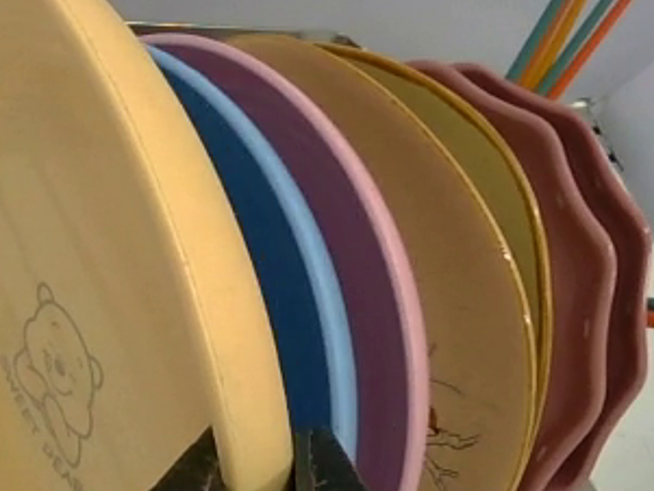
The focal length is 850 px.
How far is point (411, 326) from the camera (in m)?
0.205
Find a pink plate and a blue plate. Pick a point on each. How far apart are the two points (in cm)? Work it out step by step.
Pink plate: pixel (348, 209), depth ≈ 20.7 cm
Blue plate: pixel (300, 287), depth ≈ 19.0 cm
Offset in the image plane ≈ 2.3 cm
Depth offset = 20.7 − 19.0 = 1.7 cm
Distance = √(offset in the image plane² + depth offset²) = √(2.3² + 1.7²) = 2.9 cm
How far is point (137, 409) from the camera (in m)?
0.170
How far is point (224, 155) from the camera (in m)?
0.199
